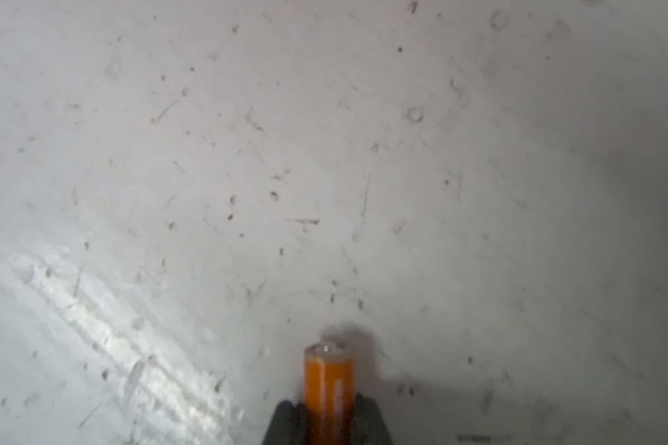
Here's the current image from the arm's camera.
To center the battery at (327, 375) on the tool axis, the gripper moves 0.1 cm to the right and 1.3 cm up.
